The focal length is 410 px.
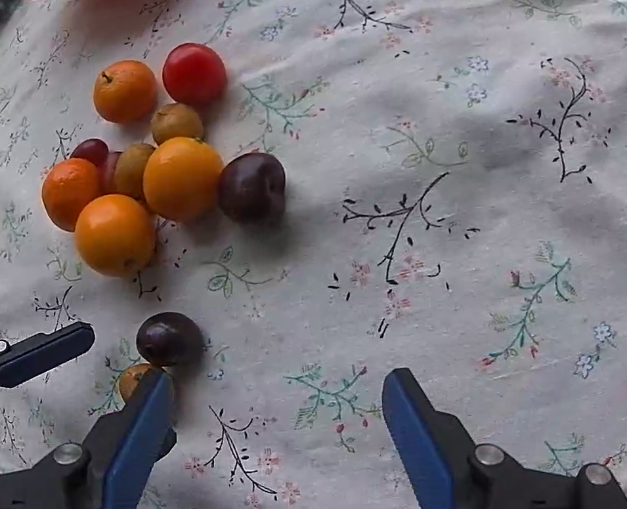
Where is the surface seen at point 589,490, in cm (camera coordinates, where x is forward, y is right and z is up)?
(6.1, 6.2, -4.9)

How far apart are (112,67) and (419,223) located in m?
0.177

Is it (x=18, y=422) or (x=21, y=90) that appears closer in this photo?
(x=18, y=422)

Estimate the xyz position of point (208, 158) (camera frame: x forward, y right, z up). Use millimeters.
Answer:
(161, -43, 40)

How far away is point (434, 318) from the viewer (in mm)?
150

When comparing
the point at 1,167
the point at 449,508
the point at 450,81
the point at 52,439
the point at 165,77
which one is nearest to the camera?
the point at 449,508

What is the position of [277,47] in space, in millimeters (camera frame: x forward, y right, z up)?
(183, -16, 104)

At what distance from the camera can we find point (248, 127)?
182 mm

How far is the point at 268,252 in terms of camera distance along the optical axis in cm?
17.2

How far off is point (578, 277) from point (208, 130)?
0.588 ft

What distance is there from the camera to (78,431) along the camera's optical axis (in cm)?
19.3

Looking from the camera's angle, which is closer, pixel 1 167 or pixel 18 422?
pixel 18 422

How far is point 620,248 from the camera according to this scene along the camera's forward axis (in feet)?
0.423

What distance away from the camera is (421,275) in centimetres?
15.4

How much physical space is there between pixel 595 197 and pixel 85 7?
1.207 feet

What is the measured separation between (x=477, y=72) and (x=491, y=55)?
0.041ft

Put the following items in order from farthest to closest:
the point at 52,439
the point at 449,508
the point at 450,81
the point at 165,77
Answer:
the point at 52,439
the point at 165,77
the point at 450,81
the point at 449,508

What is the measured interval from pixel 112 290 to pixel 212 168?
0.091m

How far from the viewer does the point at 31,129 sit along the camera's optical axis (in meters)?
0.243

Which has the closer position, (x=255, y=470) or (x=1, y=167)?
(x=255, y=470)

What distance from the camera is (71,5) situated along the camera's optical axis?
256 mm

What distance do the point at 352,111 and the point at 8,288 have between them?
0.251m

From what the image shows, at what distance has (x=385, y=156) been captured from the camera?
0.522 ft
